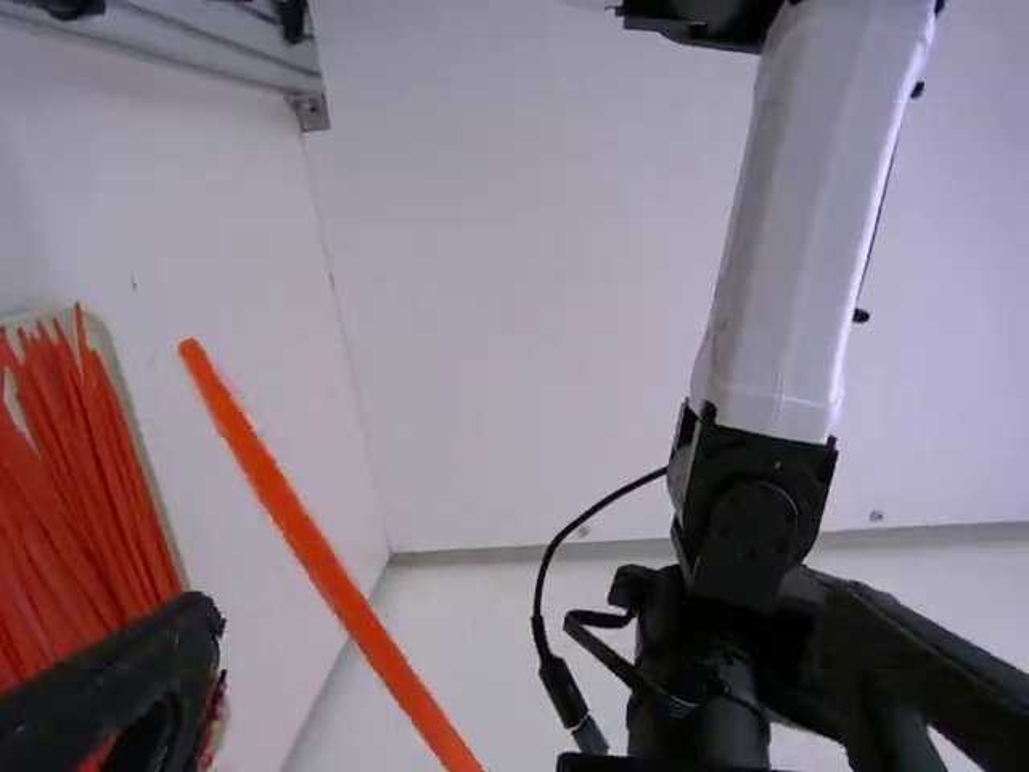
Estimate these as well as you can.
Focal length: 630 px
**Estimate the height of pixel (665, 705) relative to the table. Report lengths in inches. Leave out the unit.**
14.3

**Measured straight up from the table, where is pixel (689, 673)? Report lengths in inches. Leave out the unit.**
14.8

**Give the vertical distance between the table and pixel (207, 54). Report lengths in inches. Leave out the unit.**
1.3

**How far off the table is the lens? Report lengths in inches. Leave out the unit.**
13.8

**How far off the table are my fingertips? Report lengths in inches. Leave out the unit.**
13.2

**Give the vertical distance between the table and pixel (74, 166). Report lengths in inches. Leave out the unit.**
0.0

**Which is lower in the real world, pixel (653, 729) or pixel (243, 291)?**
pixel (243, 291)

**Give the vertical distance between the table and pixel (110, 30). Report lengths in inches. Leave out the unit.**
1.2

